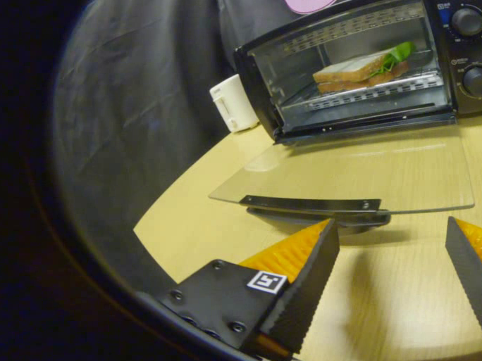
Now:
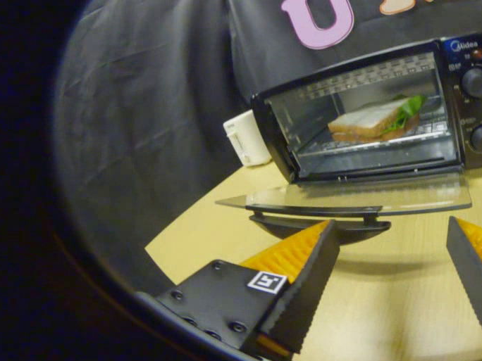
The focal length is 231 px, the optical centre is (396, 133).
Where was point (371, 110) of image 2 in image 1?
[358, 59]
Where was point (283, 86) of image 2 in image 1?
[266, 36]
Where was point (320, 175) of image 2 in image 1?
[304, 128]
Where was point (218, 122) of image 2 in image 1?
[204, 89]
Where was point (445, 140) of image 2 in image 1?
[436, 90]
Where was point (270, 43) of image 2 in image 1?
[259, 12]
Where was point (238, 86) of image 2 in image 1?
[226, 56]
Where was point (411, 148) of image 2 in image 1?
[400, 98]
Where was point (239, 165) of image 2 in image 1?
[226, 131]
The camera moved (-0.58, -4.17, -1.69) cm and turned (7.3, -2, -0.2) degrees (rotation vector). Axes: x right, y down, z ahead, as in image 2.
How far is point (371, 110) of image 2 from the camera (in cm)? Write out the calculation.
In image 1: (358, 59)
Lens distortion: too large to triangulate
Estimated depth: about 35.7 cm
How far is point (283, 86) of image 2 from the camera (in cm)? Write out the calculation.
In image 1: (266, 36)
Lens distortion: too large to triangulate
Estimated depth: about 28.8 cm
